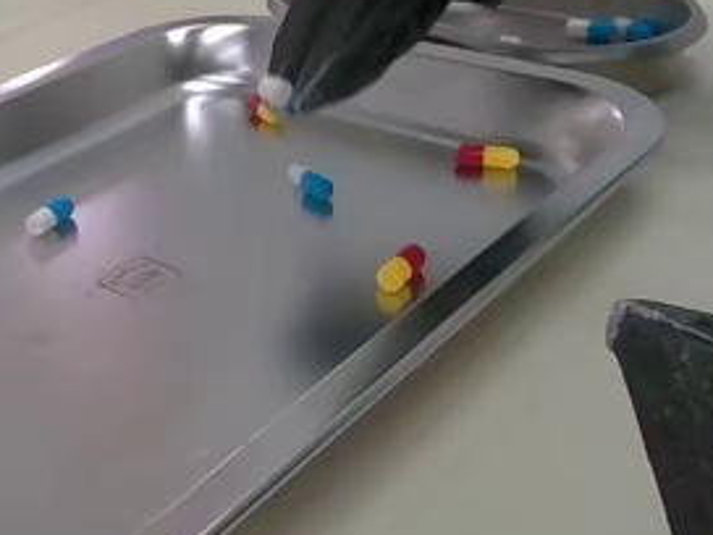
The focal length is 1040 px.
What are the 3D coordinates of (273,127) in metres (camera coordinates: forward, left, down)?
(0.384, 0.031, -0.052)

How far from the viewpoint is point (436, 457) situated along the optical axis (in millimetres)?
232

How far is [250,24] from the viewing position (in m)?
0.413

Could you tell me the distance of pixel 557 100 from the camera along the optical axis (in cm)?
35.0

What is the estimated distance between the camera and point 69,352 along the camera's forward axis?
26.3 cm

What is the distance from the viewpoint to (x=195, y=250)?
0.307 meters

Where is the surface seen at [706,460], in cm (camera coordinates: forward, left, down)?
(9.3, -2.9, 1.6)

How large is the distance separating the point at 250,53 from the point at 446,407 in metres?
0.212

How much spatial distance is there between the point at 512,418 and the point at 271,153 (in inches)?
6.14

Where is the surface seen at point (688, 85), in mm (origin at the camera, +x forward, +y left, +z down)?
(409, -121, -68)

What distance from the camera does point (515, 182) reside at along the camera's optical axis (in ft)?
1.123

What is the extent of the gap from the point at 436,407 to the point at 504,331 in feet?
0.118

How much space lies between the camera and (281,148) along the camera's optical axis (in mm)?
370

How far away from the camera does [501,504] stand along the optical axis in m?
0.221

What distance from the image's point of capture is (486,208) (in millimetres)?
329
